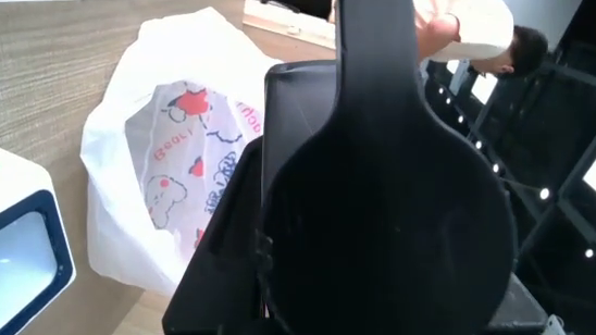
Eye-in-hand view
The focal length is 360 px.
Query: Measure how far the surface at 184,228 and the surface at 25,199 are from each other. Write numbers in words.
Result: thirty centimetres
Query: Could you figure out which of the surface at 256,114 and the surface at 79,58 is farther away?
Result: the surface at 256,114
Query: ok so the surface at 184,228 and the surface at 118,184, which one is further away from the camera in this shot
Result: the surface at 184,228
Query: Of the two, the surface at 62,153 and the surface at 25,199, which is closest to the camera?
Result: the surface at 25,199
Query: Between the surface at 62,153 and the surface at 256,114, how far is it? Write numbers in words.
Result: twenty-two centimetres
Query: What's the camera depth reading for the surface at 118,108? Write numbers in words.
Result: thirty centimetres
